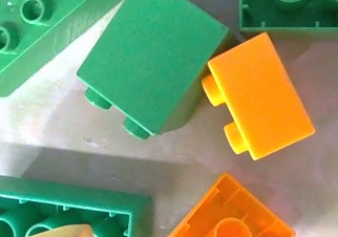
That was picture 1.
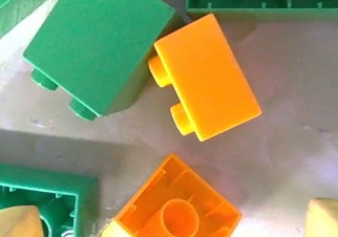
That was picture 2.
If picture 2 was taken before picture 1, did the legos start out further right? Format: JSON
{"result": "no"}
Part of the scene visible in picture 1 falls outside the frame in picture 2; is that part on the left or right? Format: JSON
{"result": "left"}
